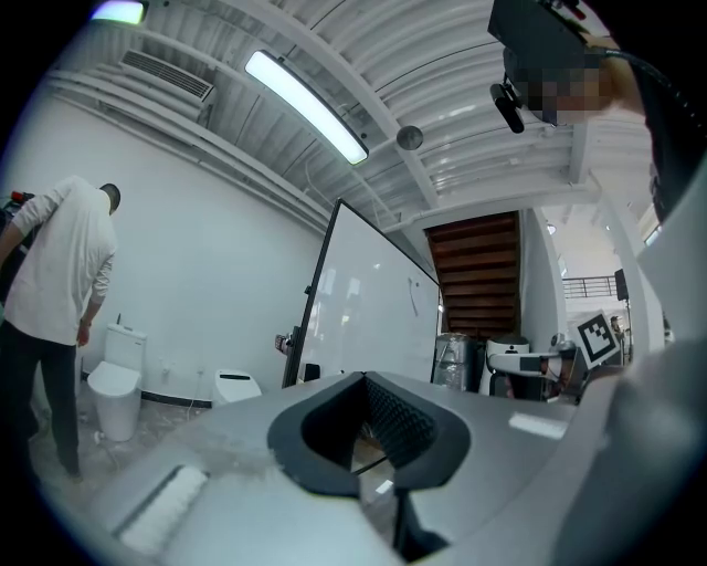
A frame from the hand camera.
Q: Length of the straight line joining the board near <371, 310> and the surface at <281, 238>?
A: In the real scene, the board near <371, 310> and the surface at <281, 238> are separated by 183.2 cm, point to point.
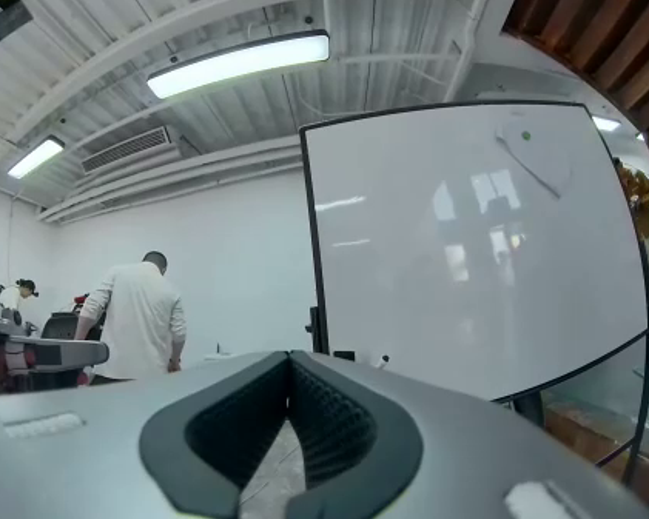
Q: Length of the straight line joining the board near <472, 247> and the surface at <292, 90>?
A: In the real scene, the board near <472, 247> and the surface at <292, 90> are separated by 193.8 cm, point to point.
